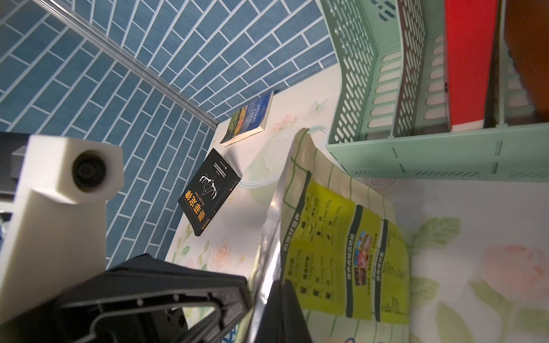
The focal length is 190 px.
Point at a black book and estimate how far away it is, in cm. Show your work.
Pixel: (214, 181)
Edge pixels: (187, 217), (227, 162)
Span in the image = sqrt((227 - 187)**2 + (217 - 162)**2) = 68 px
True span ~ 20.8 cm
Distance from the camera = focal length * true span / span in the image = 190 * 20.8 / 68 = 58.1 cm
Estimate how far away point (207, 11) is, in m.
0.491
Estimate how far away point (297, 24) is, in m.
0.463
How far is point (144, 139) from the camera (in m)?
0.720
